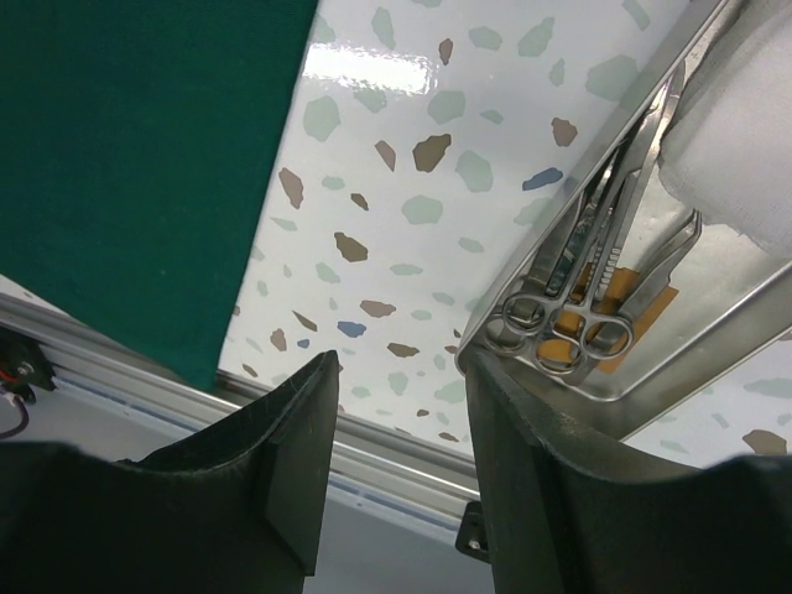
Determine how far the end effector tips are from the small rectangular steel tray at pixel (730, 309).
14.2 centimetres
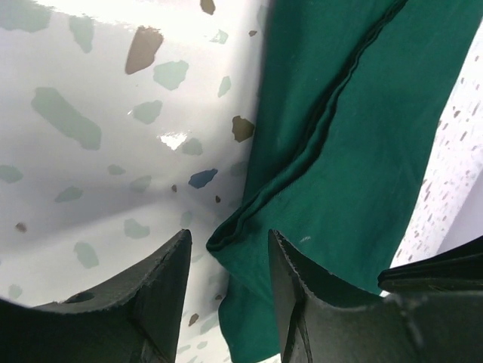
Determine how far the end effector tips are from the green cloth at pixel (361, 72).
13.9 centimetres
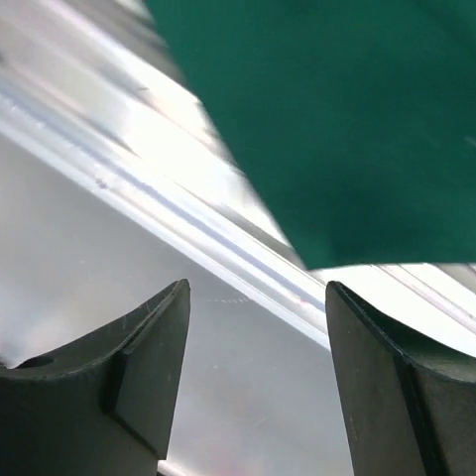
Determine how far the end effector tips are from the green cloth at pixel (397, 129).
7.6 centimetres
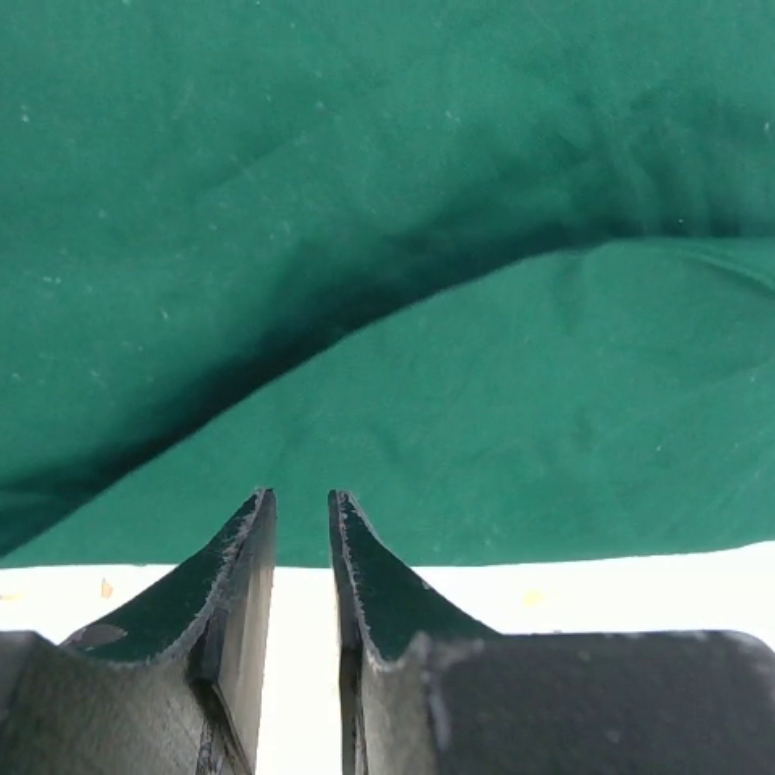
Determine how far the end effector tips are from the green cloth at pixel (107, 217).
11.7 centimetres
